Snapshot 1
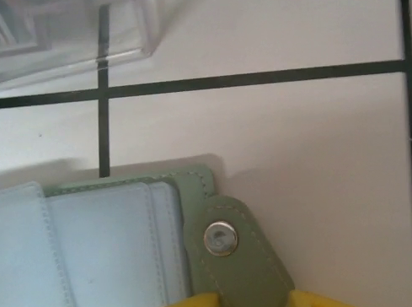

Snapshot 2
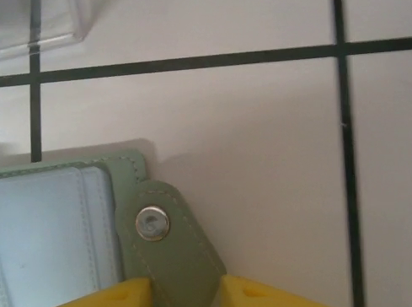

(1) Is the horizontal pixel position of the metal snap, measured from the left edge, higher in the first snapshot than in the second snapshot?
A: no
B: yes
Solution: B
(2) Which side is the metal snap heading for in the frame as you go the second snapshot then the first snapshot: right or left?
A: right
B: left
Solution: A
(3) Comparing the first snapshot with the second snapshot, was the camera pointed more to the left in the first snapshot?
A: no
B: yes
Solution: B
